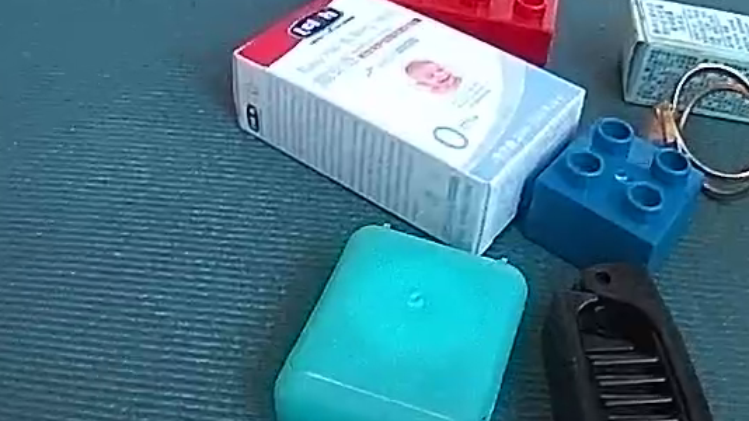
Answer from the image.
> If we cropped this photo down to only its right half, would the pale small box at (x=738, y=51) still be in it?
yes
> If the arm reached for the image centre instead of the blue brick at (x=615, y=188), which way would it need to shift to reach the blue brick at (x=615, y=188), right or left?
right
